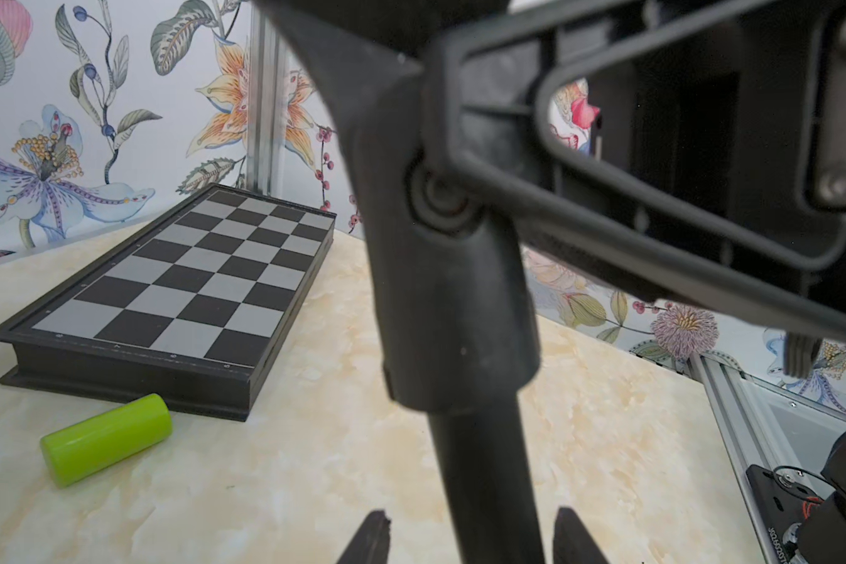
Would pulling the glossy lime-green cylinder at (99, 441) to the right bring it closer to the centre of the photo? Answer in JSON.
=> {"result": "yes"}
For a person standing where the camera is and facing the same way, which hand, right or left, is nearer to the glossy lime-green cylinder at (99, 441)? Answer in JSON.
=> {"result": "left"}
Is less or more of the chessboard case at (200, 287) found on the photo's right half than on its left half? Answer in JSON.
=> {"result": "less"}
